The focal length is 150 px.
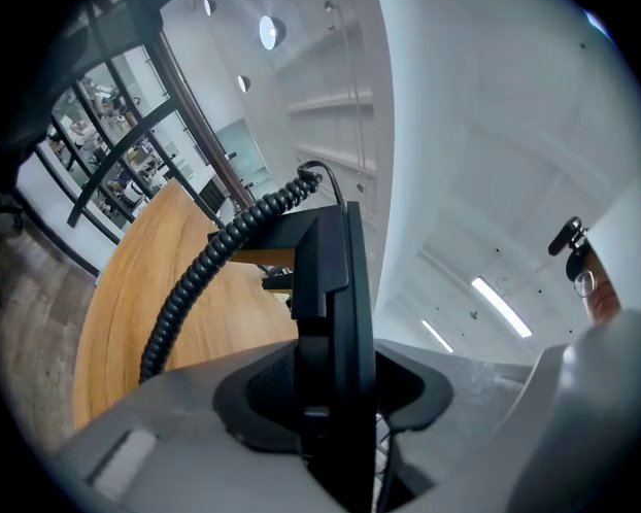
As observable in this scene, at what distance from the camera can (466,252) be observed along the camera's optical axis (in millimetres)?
2496

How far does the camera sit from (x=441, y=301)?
382.3 cm

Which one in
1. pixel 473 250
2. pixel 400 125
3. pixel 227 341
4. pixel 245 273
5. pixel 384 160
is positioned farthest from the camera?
pixel 473 250

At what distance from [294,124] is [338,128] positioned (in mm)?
2764

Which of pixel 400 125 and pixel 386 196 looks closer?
pixel 400 125

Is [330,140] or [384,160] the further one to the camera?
[330,140]

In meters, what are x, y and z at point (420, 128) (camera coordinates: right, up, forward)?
(1.026, 1.356, 1.175)

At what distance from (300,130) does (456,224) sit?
244.76 inches

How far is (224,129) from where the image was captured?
477.6cm

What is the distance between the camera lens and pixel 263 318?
617mm

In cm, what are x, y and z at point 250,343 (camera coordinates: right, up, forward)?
(-21.4, -26.4, 41.9)

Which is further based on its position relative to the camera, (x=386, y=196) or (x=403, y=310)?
(x=403, y=310)

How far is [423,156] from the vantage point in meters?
1.465

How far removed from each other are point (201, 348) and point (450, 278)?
4.393m

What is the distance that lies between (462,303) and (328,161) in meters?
6.030

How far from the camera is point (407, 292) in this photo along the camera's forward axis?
5.206m

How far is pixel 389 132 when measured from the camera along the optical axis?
1097 mm

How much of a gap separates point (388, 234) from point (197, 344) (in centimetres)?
228.2

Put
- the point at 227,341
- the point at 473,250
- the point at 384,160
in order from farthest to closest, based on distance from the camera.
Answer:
1. the point at 473,250
2. the point at 384,160
3. the point at 227,341

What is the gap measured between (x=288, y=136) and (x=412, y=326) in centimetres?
931.2

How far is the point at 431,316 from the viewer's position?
4.550 meters

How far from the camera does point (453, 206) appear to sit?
2.268m

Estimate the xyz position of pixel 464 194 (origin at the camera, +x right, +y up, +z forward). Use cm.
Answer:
(243.1, 109.0, 195.8)
